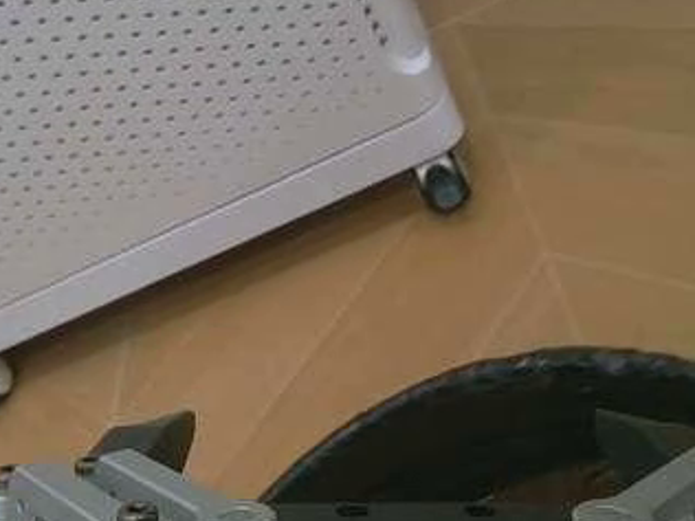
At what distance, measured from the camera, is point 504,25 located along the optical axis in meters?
0.913

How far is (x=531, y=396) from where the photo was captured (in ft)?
0.914

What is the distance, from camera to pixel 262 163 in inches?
27.83

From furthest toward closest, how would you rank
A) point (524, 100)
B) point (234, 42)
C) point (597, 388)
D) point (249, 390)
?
point (524, 100)
point (249, 390)
point (234, 42)
point (597, 388)

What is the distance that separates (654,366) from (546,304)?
1.256 feet

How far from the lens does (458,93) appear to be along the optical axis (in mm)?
865

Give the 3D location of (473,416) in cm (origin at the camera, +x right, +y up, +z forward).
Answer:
(4.2, -5.2, 28.8)

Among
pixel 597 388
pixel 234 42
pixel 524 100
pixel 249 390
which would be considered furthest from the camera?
pixel 524 100

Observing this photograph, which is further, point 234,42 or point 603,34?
point 603,34

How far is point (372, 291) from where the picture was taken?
2.394ft

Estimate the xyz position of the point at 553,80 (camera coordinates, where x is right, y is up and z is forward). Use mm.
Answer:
(196, 171, 814)

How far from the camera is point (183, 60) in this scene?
0.639m

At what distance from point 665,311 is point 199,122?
14.65 inches

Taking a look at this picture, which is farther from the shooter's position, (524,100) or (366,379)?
(524,100)

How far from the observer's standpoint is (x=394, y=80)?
2.188 ft

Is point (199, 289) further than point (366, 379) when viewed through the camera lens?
Yes

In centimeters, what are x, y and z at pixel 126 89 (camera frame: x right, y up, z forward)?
(-16.6, 12.9, 65.0)

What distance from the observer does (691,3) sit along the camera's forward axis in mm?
796

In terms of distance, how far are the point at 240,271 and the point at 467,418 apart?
0.557 m

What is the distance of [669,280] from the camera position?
601 mm

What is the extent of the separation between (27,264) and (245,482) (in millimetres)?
281

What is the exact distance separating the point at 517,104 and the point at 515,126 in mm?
33

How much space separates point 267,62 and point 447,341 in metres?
0.250
